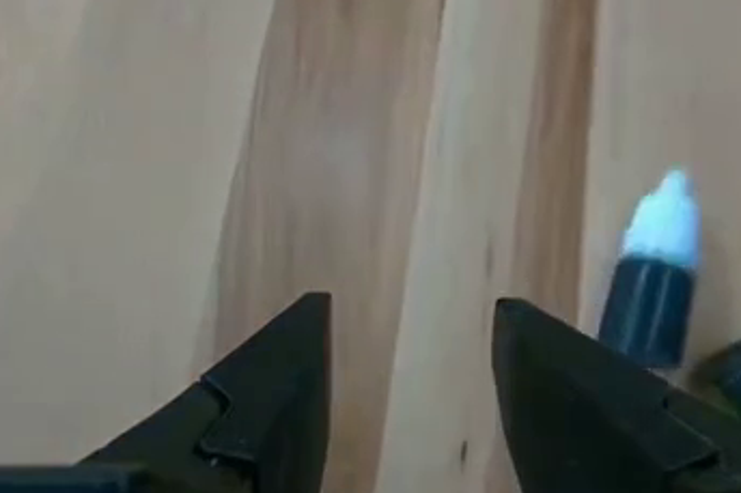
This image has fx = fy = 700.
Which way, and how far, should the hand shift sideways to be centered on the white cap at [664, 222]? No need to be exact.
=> Right: 6 centimeters
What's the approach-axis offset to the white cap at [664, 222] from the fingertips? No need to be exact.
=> Approx. 6 centimeters
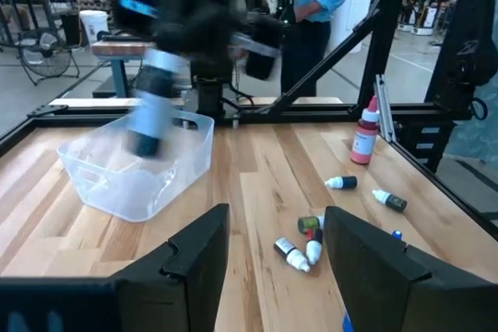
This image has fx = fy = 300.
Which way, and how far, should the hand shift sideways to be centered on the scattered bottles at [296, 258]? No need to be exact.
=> Right: 3 centimeters
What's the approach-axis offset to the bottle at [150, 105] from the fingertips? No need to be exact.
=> Approx. 17 centimeters
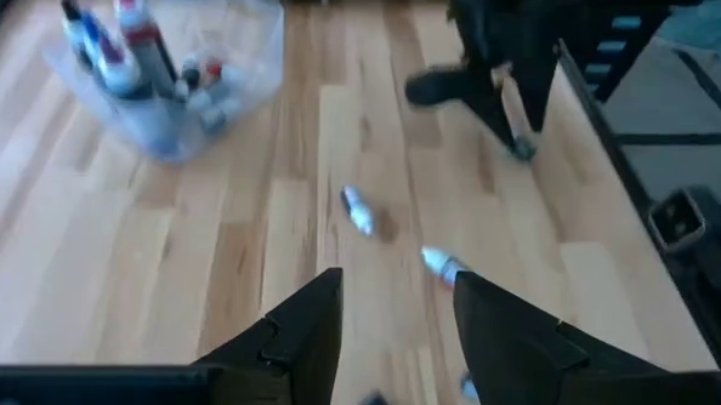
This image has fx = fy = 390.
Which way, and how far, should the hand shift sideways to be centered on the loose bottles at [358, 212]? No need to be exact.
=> Left: 2 centimeters
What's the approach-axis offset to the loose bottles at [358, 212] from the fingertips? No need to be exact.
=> Approx. 24 centimeters
